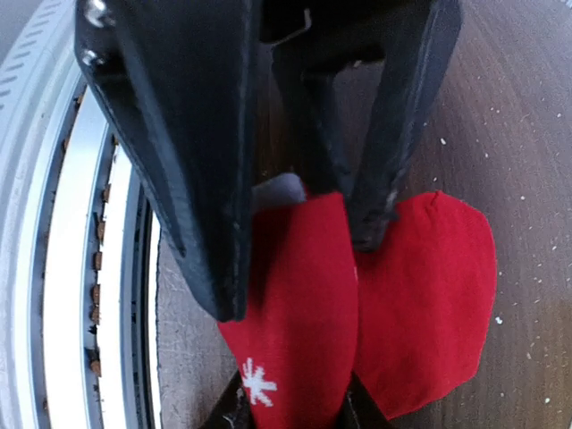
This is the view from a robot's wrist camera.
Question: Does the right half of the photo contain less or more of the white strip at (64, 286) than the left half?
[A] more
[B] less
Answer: B

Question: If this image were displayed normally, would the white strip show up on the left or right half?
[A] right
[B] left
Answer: B

